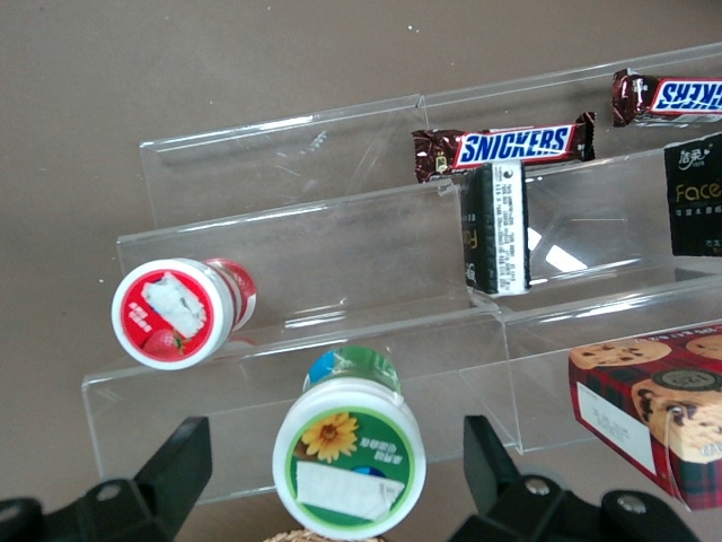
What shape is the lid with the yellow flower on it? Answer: round, like a disc
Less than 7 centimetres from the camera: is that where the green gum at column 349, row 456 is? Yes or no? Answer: No
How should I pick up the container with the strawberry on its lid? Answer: grip it gently around its sides
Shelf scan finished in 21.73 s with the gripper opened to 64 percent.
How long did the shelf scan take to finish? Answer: 21.73 s
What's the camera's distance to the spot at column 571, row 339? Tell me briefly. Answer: 24.0 centimetres or so.
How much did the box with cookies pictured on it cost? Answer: The photo doesn't show a price, so I can't tell.
